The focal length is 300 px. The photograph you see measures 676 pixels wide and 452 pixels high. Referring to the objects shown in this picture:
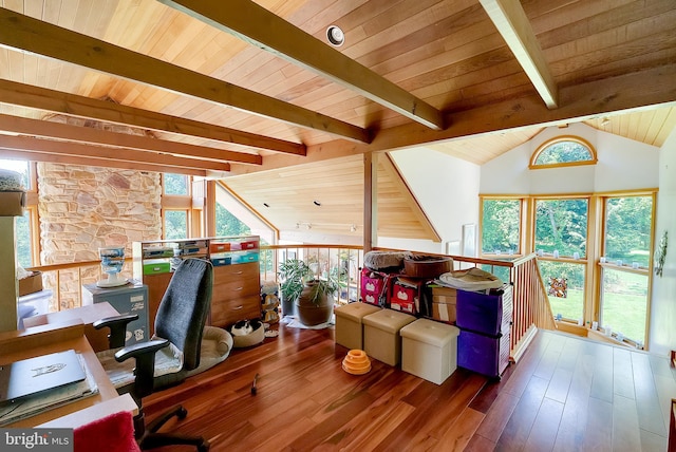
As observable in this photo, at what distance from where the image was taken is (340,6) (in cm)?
186

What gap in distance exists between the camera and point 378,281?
316cm

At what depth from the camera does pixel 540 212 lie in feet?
22.9

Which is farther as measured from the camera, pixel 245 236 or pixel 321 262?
pixel 321 262

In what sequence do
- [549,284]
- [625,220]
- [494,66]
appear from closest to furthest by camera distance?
[494,66]
[625,220]
[549,284]

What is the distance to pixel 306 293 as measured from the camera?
3586 millimetres

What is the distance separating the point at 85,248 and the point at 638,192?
9.16 metres

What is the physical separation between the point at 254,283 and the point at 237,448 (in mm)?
2011

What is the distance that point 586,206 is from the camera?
20.6ft

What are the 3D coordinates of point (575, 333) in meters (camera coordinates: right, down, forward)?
(4.97, 2.25, 6.26)

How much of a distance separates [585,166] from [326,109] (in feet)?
20.4

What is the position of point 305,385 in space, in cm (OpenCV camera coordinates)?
(-25, 126, 235)

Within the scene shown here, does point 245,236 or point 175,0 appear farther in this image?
point 245,236

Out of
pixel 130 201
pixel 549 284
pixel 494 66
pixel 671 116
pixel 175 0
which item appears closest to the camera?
pixel 175 0

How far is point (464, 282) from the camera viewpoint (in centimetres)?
252

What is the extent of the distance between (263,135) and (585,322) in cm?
726

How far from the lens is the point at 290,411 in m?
2.05

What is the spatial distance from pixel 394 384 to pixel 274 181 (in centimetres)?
434

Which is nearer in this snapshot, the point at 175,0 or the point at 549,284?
the point at 175,0

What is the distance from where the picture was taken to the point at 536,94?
2.20 metres

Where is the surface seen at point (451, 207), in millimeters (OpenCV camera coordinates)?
(2256, -367, 5934)

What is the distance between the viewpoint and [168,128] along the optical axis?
8.65 ft

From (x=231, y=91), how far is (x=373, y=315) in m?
2.25
